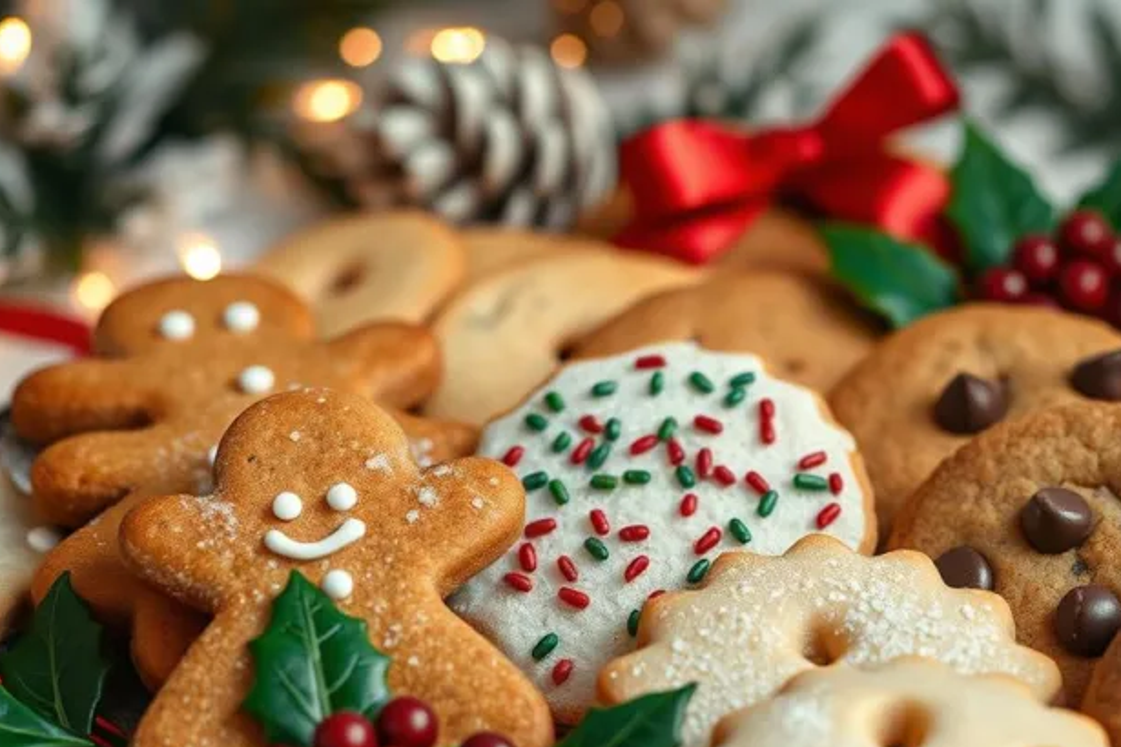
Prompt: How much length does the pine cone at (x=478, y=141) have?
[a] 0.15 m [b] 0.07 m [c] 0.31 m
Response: b

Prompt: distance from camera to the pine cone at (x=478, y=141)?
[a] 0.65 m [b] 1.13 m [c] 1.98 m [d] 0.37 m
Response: a

